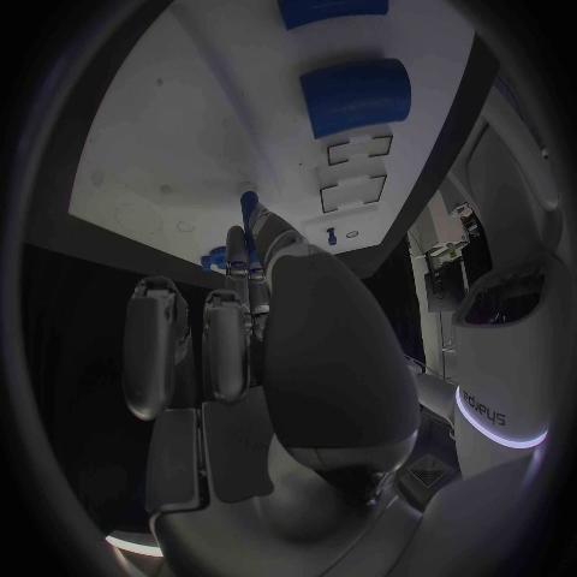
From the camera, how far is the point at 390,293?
1.198m

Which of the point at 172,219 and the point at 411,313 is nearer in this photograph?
the point at 172,219

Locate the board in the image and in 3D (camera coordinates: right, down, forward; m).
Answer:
(167,144), at (-0.079, -0.077, 0.074)

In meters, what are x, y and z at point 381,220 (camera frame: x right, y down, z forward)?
(0.164, -0.092, 0.234)

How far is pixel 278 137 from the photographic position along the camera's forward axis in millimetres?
103

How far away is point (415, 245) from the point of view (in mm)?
1238

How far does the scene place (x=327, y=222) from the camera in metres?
0.217

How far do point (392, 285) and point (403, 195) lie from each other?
4.215 ft

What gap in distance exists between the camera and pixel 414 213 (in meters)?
0.217

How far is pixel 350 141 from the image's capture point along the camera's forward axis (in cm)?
9.8

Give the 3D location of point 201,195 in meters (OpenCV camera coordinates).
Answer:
(-0.078, -0.070, 0.129)

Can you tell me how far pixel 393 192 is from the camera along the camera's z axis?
168 millimetres

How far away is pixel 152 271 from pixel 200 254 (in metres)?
0.144

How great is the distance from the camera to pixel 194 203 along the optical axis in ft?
0.450

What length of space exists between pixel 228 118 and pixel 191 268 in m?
0.301

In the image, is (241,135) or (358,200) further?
(358,200)

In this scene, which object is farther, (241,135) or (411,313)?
(411,313)

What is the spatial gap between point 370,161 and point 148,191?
19.7cm
